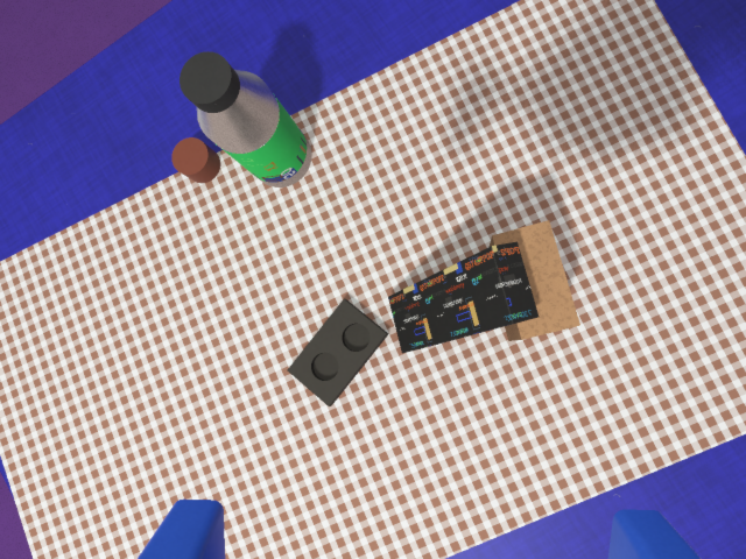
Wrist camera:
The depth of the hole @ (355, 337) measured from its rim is 0.3 inches.
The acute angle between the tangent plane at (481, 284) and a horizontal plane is 57 deg.
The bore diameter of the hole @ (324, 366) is 0.8 inches.
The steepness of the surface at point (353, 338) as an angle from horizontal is 0 deg.
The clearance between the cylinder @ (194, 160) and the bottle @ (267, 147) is 1.0 inches.
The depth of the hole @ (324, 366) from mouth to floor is 0.3 inches.
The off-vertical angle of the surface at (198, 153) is 90 deg.
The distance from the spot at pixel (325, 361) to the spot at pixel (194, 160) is 7.1 inches.
